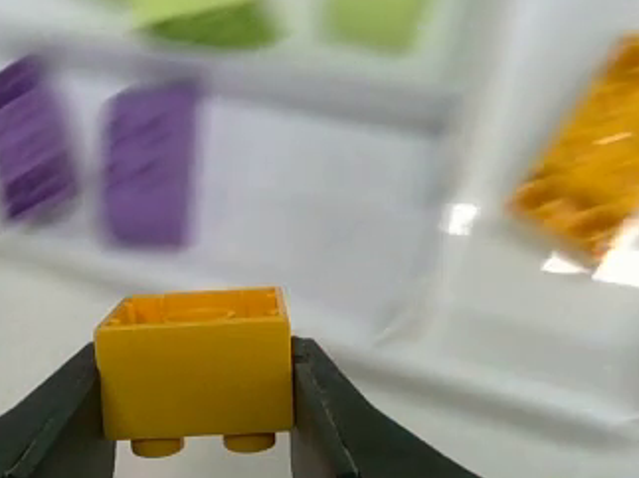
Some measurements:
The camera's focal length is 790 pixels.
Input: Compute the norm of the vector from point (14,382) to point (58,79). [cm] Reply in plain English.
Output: Going straight from point (14,382) to point (58,79) covers 12 cm.
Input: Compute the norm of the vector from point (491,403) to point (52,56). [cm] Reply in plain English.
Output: Going straight from point (491,403) to point (52,56) covers 21 cm.
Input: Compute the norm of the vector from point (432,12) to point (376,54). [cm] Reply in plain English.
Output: Going straight from point (432,12) to point (376,54) covers 2 cm.
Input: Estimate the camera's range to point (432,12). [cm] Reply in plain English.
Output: The distance between the lens and point (432,12) is 27 cm.
